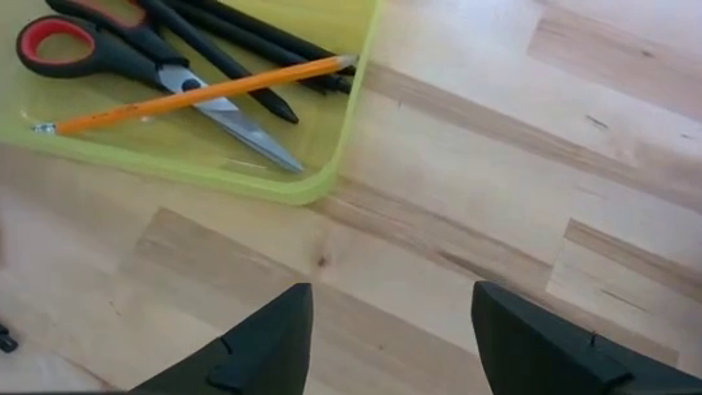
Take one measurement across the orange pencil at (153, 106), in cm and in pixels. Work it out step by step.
Physical size ≈ 18.1 cm
Edge pixels: (40, 132), (356, 60)
Size in pixels = sqrt((356 - 40)^2 + (132 - 60)^2) = 324 px
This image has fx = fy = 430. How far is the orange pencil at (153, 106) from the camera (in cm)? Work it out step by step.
Depth = focal length * physical size / size in pixels = 430 * 18.1 / 324 = 24.0 cm
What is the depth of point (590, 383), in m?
0.061
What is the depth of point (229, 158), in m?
0.236
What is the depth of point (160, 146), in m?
0.238
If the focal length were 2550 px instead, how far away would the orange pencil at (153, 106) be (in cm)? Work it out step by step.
Depth = focal length * physical size / size in pixels = 2550 * 18.1 / 324 = 142.5 cm
